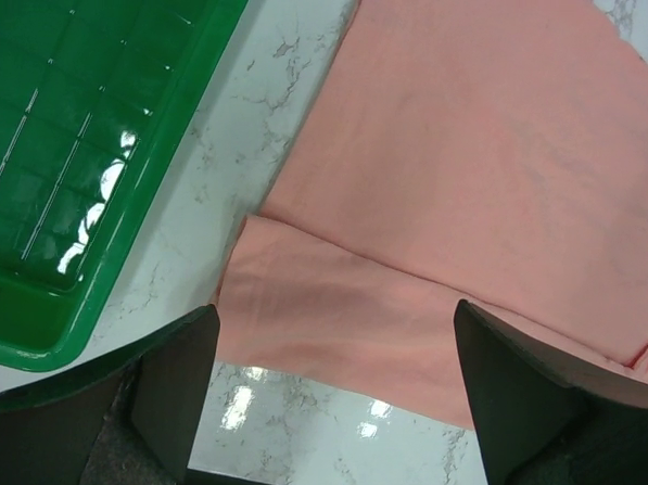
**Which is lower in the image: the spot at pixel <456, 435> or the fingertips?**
In the image, the spot at pixel <456, 435> appears lower than the fingertips.

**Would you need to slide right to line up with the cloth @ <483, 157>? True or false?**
True

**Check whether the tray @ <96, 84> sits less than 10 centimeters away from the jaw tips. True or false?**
False

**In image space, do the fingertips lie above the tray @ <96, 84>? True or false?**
False.

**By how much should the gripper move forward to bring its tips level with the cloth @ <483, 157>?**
The remaining forward travel before the fingers are even with the cloth @ <483, 157> is 0.181 meters.

